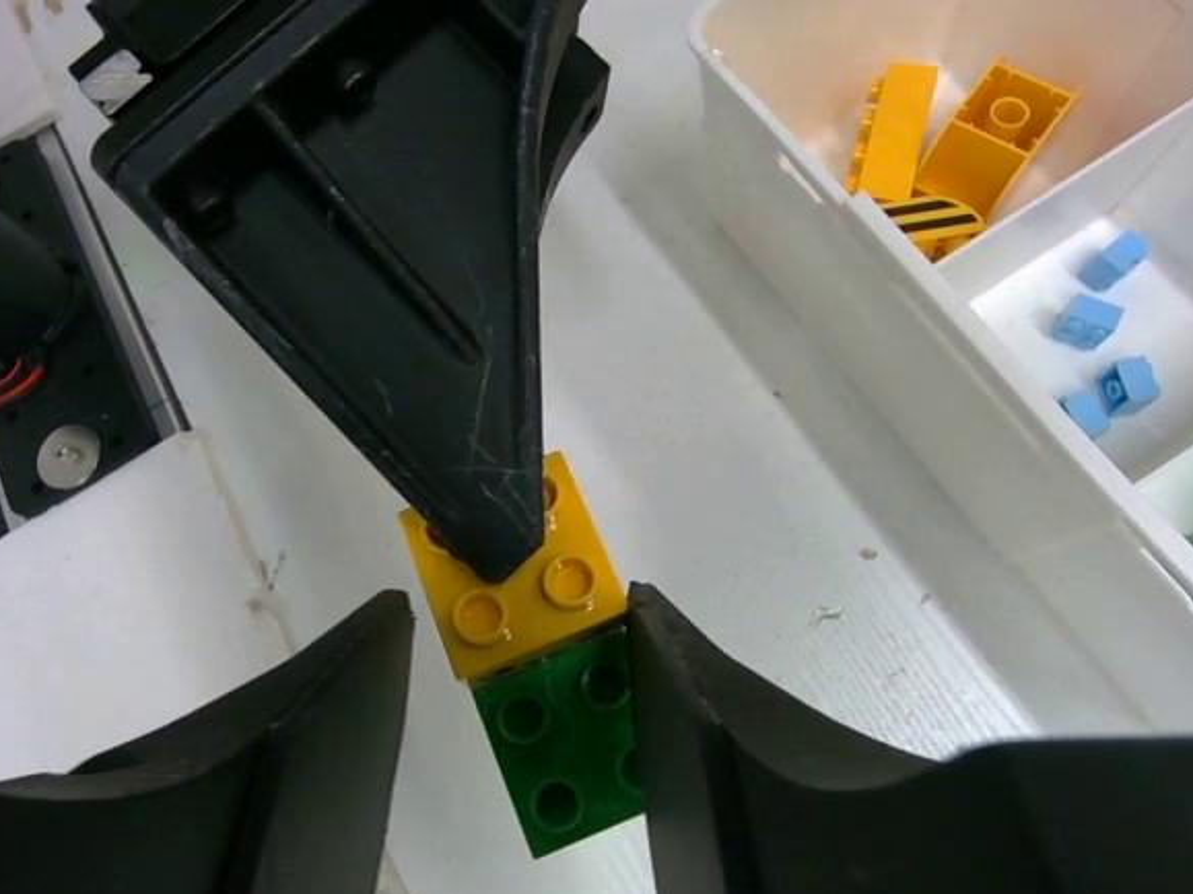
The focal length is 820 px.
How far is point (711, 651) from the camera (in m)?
0.11
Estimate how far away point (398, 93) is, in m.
0.13
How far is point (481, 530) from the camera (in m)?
0.13
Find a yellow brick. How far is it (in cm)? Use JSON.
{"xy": [567, 592], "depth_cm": 13.6}
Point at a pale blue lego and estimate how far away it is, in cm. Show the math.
Location: (1130, 386)
Endpoints: (1118, 361), (1138, 411)
Size in the image = √((1138 - 1118)² + (411 - 361)²) = 54 px
Physical size ≈ 1.9 cm
Depth = focal length · physical size / size in the image = 820 · 1.9 / 54 = 28.9 cm
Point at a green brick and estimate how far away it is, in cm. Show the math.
Location: (557, 719)
Endpoints: (545, 656), (608, 826)
Size in the image = √((608 - 545)² + (826 - 656)²) = 181 px
Physical size ≈ 3.2 cm
Depth = focal length · physical size / size in the image = 820 · 3.2 / 181 = 14.5 cm
